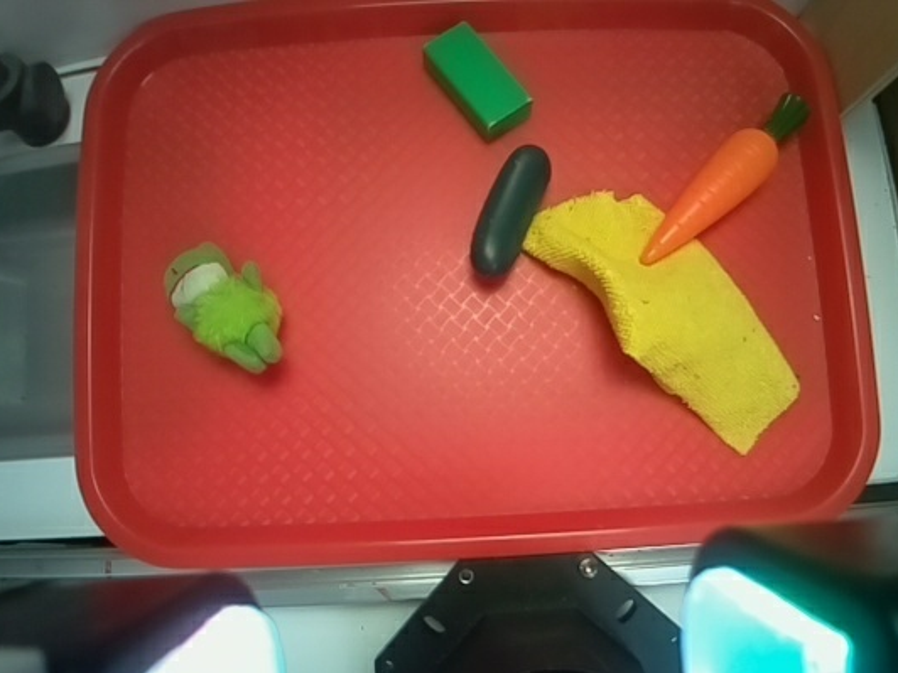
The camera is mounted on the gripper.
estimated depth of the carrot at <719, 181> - 10.9 inches.
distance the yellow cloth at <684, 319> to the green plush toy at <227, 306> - 8.6 inches.
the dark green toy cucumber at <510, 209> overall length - 2.9 inches.
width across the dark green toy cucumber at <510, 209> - 1.0 inches.
